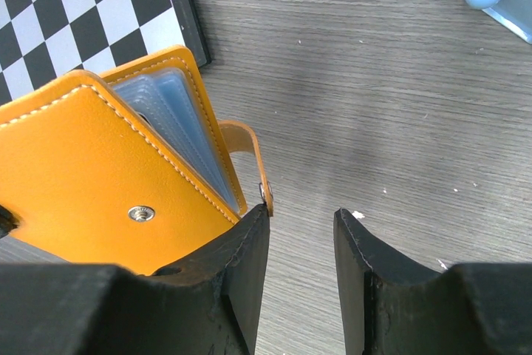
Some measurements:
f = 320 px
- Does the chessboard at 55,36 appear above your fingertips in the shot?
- Yes.
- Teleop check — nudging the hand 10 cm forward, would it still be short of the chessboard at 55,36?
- Yes
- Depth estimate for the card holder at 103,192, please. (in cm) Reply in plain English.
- From the lens, the card holder at 103,192 is about 10.1 cm away.
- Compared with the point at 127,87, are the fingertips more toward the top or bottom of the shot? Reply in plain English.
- The fingertips are nearer the bottom of the shot than the point at 127,87.
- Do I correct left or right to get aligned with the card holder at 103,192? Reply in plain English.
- The card holder at 103,192 is positioned to the gripper's left.
